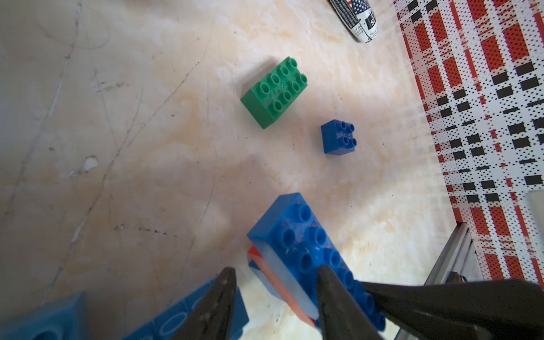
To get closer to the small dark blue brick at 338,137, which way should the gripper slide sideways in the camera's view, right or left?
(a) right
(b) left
(a) right
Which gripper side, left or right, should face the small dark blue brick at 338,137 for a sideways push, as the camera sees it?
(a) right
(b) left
(a) right
